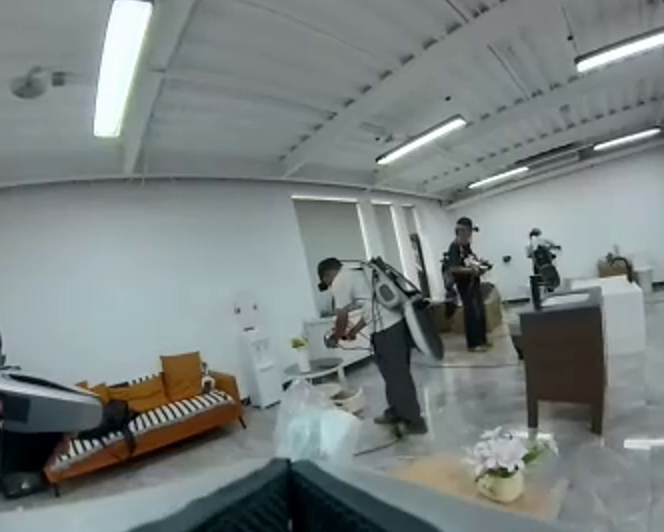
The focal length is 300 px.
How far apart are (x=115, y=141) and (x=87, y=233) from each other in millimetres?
961

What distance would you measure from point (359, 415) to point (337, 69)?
121.83 inches

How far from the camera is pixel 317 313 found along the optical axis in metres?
4.121

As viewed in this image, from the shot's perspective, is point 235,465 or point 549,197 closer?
point 235,465

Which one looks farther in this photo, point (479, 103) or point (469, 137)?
point (469, 137)

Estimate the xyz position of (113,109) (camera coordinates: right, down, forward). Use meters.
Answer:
(-1.421, -1.122, 1.634)

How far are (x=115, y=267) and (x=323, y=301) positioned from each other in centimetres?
270.1

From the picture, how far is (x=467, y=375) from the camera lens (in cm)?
295.0

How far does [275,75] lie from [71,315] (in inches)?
112.89

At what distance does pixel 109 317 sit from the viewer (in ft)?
7.892

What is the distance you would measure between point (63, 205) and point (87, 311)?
1.137 meters

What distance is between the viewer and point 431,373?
3284 millimetres

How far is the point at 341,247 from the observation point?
16.061ft

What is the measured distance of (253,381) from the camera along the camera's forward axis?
123.24 inches

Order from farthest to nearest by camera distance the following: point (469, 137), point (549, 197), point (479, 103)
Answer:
point (549, 197) > point (469, 137) > point (479, 103)

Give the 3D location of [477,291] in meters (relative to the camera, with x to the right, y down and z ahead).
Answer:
(1.868, 0.285, 3.763)

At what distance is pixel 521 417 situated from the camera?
6.044 ft

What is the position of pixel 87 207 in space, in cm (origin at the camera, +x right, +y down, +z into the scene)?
(-246.9, -69.4, 249.6)

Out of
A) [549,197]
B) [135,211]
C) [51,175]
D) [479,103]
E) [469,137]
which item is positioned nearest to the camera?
[51,175]

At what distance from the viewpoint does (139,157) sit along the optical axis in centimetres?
281.2

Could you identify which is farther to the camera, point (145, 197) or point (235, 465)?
point (145, 197)

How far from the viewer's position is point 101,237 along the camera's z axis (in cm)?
253.4

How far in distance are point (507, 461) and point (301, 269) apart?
3634mm
